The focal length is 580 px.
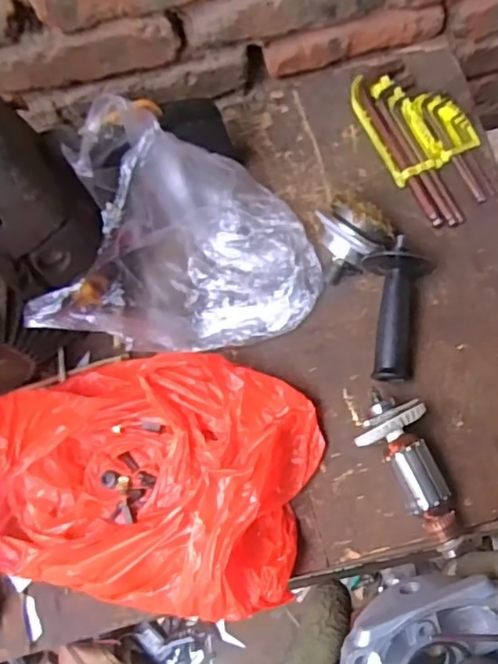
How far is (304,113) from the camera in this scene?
2.197 ft

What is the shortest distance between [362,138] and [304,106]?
7.1 cm

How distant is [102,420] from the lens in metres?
0.584

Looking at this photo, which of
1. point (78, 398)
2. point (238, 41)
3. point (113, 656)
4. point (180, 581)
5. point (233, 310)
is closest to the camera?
point (180, 581)

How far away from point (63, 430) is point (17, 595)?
6.94 inches

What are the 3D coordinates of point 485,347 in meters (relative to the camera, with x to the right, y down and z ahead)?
(0.220, 0.016, 0.534)

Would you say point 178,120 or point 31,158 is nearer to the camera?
point 31,158

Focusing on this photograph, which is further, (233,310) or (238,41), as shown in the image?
(238,41)

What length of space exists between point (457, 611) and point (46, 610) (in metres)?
0.448

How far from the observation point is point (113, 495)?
564mm

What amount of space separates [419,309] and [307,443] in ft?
0.544

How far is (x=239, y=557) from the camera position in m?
0.488

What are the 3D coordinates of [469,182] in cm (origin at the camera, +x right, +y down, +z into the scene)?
(21.5, -13.5, 59.6)

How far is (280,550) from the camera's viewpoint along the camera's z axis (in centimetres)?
48.7

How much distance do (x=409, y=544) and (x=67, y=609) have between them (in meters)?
0.334

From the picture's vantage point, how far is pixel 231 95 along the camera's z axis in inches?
34.72

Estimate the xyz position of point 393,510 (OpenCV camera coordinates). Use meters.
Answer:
(0.132, 0.163, 0.502)

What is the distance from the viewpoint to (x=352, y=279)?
0.592m

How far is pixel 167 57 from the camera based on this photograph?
79.7cm

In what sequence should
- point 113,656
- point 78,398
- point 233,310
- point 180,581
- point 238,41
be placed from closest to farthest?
point 180,581
point 78,398
point 233,310
point 238,41
point 113,656

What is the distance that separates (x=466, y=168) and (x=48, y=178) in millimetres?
372

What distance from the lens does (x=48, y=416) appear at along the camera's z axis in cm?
53.8

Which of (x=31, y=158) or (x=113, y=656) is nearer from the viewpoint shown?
(x=31, y=158)
